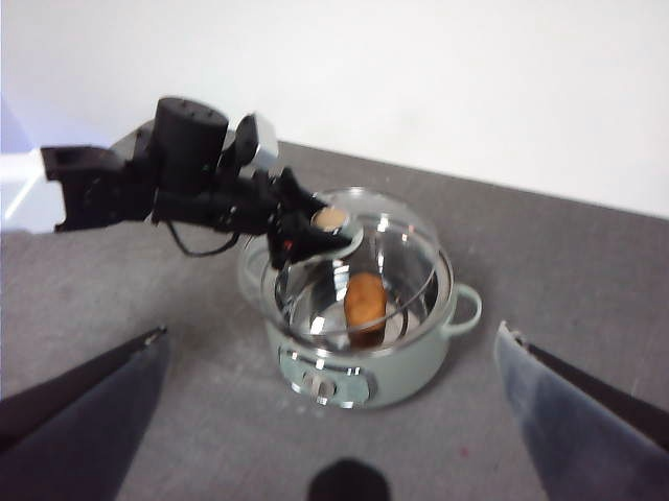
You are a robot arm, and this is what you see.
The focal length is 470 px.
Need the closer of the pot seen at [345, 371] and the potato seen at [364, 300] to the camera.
the pot

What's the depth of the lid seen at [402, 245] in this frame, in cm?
about 62.4cm

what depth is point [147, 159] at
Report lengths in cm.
about 40.8cm

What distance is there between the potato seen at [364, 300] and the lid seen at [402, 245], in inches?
about 3.6in

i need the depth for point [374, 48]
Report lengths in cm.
about 82.4cm

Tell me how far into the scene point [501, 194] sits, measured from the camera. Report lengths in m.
about 0.868m

